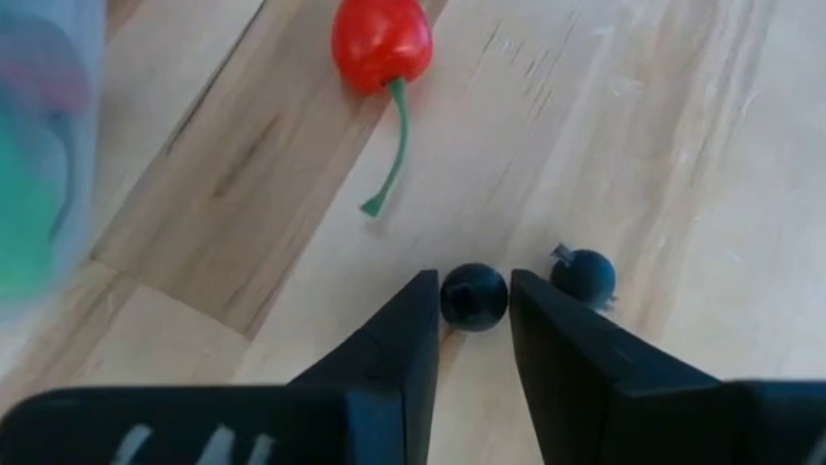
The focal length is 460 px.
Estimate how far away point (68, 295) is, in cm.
10.5
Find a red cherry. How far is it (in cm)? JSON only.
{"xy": [381, 36], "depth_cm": 10.4}
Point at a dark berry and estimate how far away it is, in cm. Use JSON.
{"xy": [585, 273], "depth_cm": 10.6}
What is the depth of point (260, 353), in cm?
10.6
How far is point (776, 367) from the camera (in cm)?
11.3
